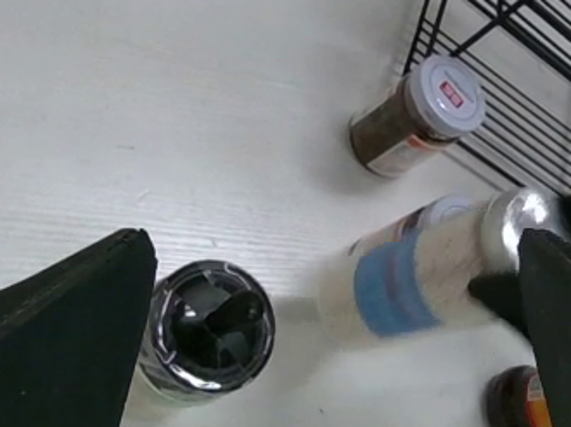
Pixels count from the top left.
From the lens, pixel [338, 2] is about fifty-eight centimetres away.
Measured in 3D, the distance from pixel [357, 173] to pixel [85, 201] is twenty centimetres.
The distance of pixel [33, 125] from pixel [338, 2] is about twenty-eight centimetres.
The distance separating pixel [246, 137] and pixel [275, 422] is roughly nineteen centimetres.
The distance from the camera to pixel [85, 201] is forty-two centimetres.
The camera is separated from pixel [275, 422] by forty-three centimetres.
